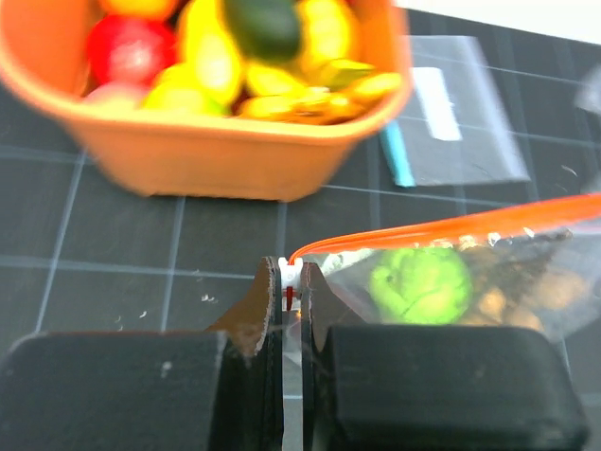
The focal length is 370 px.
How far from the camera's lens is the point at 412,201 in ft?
1.399

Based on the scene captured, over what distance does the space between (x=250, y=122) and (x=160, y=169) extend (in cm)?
10.1

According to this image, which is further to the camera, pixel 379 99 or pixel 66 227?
pixel 66 227

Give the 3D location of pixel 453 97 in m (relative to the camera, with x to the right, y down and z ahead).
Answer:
(0.203, -0.170, 0.491)

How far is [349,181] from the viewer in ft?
1.379

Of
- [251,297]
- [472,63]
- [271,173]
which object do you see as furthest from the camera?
[472,63]

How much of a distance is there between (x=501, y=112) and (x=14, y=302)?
592mm

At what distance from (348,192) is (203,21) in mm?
220

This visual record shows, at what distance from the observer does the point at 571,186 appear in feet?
1.567

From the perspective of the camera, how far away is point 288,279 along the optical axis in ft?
0.422

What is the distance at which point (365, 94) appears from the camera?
0.841 ft

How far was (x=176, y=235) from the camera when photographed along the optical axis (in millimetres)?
365

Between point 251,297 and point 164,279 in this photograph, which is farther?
point 164,279

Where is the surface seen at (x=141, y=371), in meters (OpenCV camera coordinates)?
(-0.014, 0.013, 0.032)

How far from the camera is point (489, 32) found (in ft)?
1.799

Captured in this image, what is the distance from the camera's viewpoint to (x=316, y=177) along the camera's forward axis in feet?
1.064

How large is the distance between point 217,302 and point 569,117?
53.8 centimetres
